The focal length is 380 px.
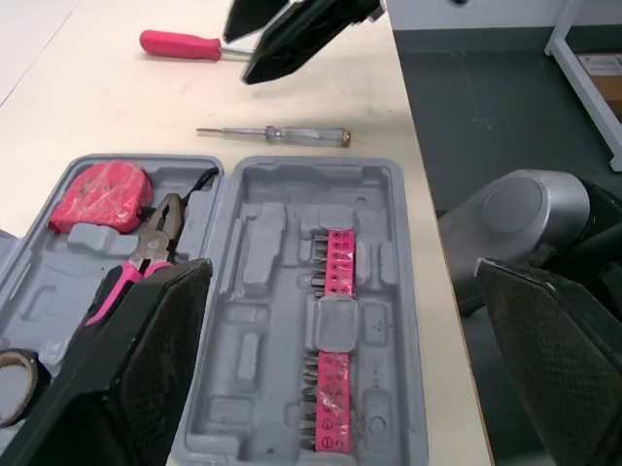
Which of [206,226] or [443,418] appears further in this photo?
[206,226]

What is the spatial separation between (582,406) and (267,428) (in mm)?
157

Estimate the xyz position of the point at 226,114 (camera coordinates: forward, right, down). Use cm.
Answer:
(34.0, -7.5, -10.8)

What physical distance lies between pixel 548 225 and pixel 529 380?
0.286 metres

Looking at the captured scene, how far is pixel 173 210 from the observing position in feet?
0.839

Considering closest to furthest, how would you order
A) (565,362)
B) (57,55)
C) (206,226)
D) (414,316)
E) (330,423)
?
(565,362) < (330,423) < (414,316) < (206,226) < (57,55)

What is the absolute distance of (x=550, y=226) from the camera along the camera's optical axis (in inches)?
12.50

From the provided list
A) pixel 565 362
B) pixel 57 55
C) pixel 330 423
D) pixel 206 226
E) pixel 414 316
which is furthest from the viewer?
pixel 57 55

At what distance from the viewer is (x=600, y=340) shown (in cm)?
6.1

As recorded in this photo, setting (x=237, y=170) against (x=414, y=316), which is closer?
(x=414, y=316)

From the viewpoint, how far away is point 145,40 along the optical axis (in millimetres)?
384

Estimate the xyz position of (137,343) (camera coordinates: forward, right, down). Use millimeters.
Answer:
(60, -28, 17)

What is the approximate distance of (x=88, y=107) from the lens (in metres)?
0.355

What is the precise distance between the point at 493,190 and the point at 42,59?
0.489 m

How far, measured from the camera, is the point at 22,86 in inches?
15.06

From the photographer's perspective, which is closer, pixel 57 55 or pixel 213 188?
pixel 213 188

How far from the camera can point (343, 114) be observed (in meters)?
0.334

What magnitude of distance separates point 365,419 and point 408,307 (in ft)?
0.205

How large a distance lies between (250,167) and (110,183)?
0.098 m

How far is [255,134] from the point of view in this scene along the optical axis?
32.2 cm

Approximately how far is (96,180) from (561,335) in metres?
0.287

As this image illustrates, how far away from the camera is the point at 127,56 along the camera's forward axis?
0.403m

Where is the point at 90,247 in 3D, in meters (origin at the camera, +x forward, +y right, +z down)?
(0.244, -0.142, 0.007)
